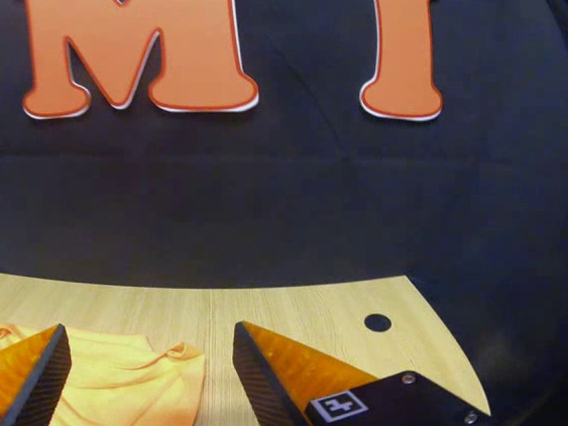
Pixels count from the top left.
Q: Is the point at (409, 219) less than 100cm away from where the picture was taken? Return a boolean.
A: True
Q: What distance separates the point at (37, 211) from the point at (409, 219)? A rough figure will do.
A: 68cm.
Q: So how far is the point at (264, 56) from the point at (353, 174)? A rough figure will do.
A: 24cm.
Q: What's the depth of the point at (340, 327) in this frame? A rough figure will do.
A: 52cm.
Q: Who's closer to the camera, the point at (37, 211) or the point at (88, 89)?
A: The point at (88, 89).
Q: What is the Euclidean distance between the point at (88, 89) and the point at (52, 213)? A rough figure will do.
A: 26cm.
